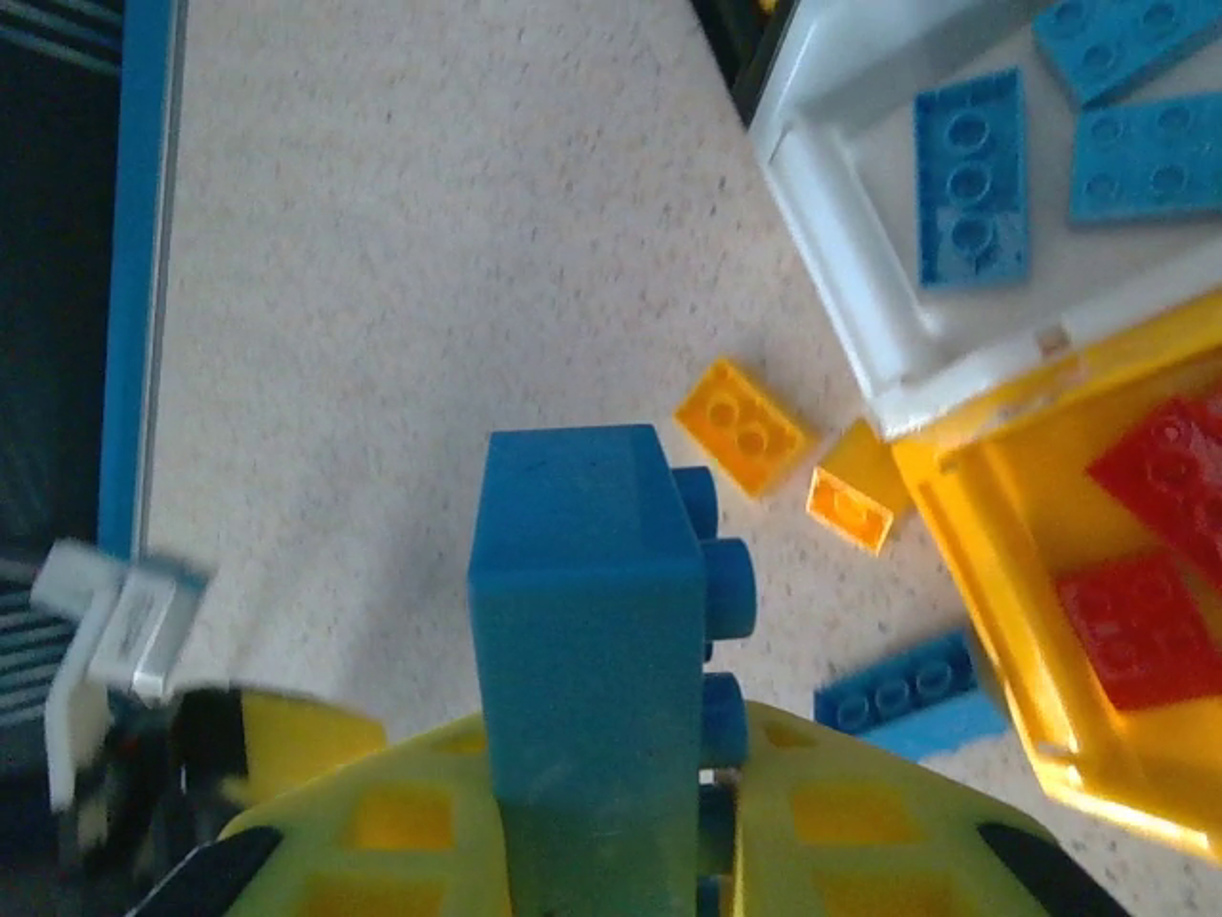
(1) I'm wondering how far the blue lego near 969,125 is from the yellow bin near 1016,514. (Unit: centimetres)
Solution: 12.5 cm.
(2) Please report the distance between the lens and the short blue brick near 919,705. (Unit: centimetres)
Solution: 25.5 cm.
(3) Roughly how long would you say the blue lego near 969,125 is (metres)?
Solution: 0.063 m.
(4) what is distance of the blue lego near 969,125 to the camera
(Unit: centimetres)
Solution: 23.5 cm.
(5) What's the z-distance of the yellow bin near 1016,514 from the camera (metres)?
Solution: 0.240 m.
